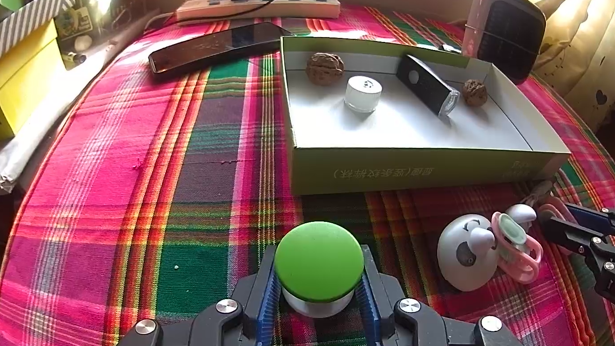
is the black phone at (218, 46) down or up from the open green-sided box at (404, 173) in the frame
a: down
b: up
b
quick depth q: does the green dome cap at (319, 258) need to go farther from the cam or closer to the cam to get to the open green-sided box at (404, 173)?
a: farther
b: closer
a
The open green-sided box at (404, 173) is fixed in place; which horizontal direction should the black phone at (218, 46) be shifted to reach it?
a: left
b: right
b
